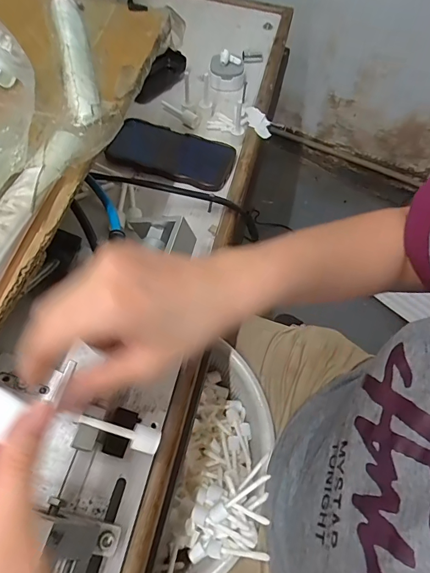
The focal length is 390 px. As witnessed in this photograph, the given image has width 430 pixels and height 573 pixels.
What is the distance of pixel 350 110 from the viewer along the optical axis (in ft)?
4.566

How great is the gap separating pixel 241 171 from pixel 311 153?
1.201 metres

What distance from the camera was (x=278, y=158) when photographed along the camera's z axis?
155.3 cm

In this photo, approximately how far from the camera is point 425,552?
0.633 feet

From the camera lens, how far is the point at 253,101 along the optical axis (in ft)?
1.977

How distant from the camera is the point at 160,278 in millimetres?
204

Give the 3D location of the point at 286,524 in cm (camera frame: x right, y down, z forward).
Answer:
(6.8, 22.9, 37.0)

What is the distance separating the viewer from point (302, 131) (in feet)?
5.373

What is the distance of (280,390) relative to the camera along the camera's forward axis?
1.746 ft

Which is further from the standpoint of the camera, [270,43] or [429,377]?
[270,43]

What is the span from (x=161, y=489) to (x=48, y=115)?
13.36 inches

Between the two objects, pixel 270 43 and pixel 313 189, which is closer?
pixel 270 43

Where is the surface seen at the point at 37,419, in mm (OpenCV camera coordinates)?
(-74, 56, 160)

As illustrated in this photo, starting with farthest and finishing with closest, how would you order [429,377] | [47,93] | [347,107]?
[347,107] → [47,93] → [429,377]

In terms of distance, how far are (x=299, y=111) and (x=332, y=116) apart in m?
0.138

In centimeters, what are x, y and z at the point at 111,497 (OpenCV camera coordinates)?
(-8.4, 17.2, 31.3)

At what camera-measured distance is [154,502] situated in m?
0.326

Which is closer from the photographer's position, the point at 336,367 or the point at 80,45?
the point at 80,45

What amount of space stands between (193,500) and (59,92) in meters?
0.472

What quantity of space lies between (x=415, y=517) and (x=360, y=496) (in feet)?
0.140

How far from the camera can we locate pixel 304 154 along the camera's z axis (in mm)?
1592

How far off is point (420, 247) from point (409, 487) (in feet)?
0.602

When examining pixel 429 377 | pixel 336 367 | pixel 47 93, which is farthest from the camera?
pixel 336 367
